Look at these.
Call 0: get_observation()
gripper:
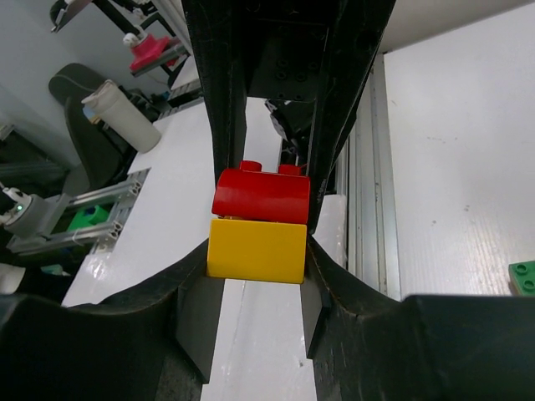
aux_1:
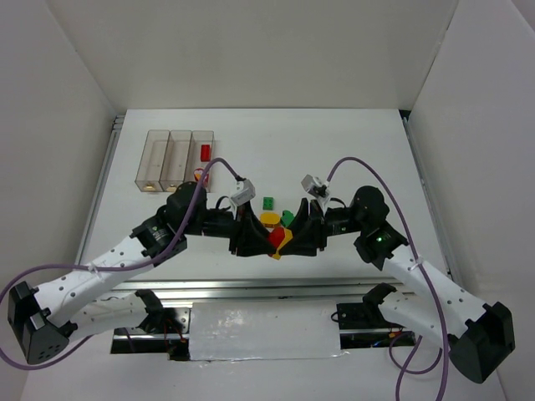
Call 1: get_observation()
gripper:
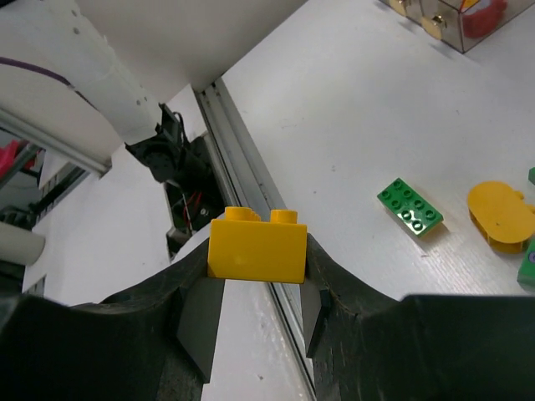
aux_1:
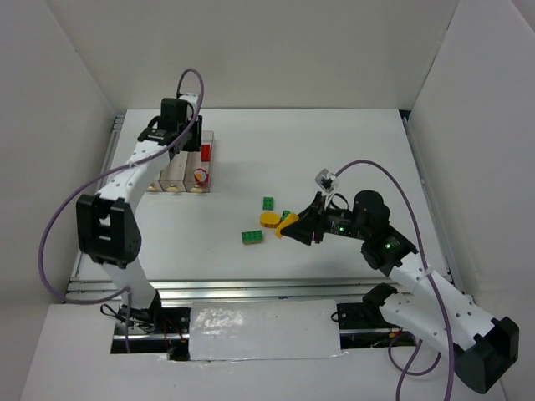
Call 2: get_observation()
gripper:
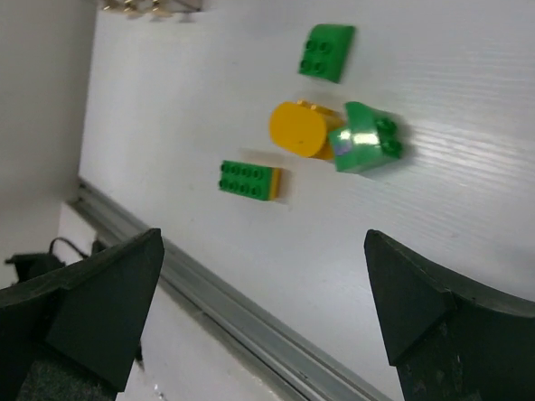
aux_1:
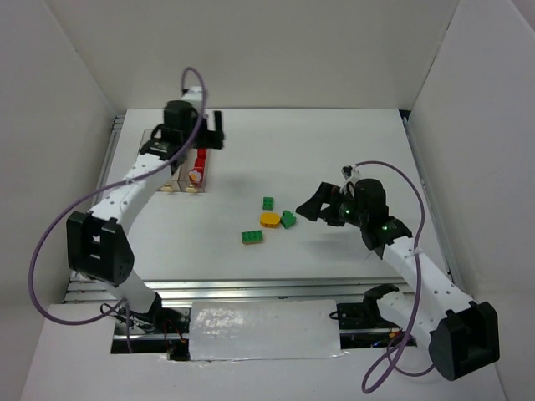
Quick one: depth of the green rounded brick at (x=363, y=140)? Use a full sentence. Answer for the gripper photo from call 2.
The green rounded brick at (x=363, y=140) sits 247 millimeters from the camera.
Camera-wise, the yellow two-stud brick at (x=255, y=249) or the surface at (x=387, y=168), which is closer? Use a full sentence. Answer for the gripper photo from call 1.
In the depth comparison of the yellow two-stud brick at (x=255, y=249) and the surface at (x=387, y=168), the closer one is the yellow two-stud brick at (x=255, y=249).
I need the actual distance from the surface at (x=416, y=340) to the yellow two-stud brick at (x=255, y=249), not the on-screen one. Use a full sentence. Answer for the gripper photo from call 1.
The yellow two-stud brick at (x=255, y=249) lies at a distance from the surface at (x=416, y=340) of about 77 millimeters.
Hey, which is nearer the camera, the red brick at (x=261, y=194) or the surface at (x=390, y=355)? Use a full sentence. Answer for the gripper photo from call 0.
Of the red brick at (x=261, y=194) and the surface at (x=390, y=355), the shallower in depth is the surface at (x=390, y=355).
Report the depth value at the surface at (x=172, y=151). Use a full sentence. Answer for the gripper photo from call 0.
The distance between the lens and the surface at (x=172, y=151) is 824 millimeters.
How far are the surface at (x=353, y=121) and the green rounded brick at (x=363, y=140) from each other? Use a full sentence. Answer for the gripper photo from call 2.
The actual distance between the surface at (x=353, y=121) and the green rounded brick at (x=363, y=140) is close to 16 millimeters.
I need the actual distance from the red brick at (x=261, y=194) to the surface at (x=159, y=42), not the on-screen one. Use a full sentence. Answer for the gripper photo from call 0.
The red brick at (x=261, y=194) and the surface at (x=159, y=42) sit about 1443 millimeters from each other.
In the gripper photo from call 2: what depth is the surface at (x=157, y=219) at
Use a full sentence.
The z-distance from the camera to the surface at (x=157, y=219) is 508 millimeters.
